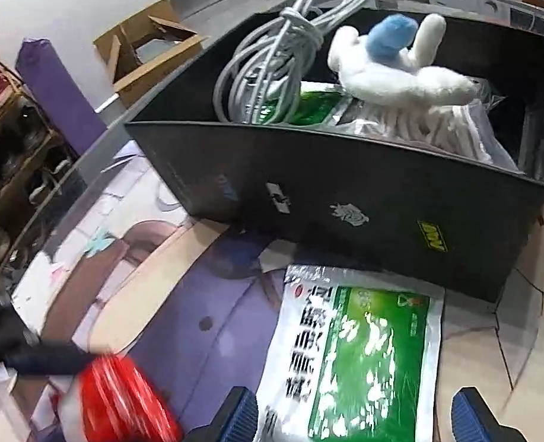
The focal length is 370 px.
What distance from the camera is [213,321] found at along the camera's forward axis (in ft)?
0.55

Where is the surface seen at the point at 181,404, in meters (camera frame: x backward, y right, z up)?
(-0.146, -0.044, -0.079)

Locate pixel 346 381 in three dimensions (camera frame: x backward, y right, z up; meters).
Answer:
(-0.123, 0.026, -0.059)

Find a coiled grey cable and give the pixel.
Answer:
(277,52)

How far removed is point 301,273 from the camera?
16.3 cm

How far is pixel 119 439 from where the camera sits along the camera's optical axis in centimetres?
10.8

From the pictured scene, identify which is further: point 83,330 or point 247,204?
point 83,330

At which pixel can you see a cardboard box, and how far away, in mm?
(148,47), 1132 mm

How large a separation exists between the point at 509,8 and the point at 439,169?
4.330 ft

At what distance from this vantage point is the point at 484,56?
153 mm

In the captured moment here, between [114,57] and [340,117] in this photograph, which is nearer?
[340,117]

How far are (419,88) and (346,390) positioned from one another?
10.7 cm

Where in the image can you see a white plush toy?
(403, 65)

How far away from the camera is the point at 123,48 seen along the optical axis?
43.30 inches

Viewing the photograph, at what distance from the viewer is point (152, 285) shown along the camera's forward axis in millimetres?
193

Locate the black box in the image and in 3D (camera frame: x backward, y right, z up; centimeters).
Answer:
(368,202), at (-12.3, 3.3, 0.7)

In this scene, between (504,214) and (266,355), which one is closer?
(504,214)

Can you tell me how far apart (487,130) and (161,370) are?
0.17 m

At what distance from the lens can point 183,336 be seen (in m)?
0.17

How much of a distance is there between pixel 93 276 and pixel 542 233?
0.26 metres

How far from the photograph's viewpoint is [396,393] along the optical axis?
115 millimetres
